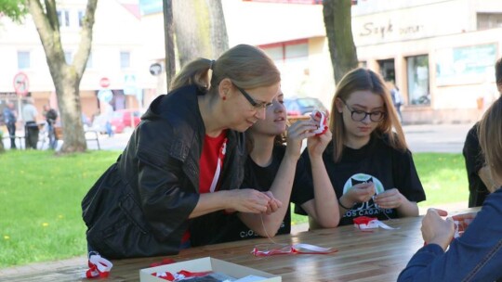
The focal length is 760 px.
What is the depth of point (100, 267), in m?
2.559
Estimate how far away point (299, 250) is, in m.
2.859
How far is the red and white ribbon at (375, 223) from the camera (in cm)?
344.5
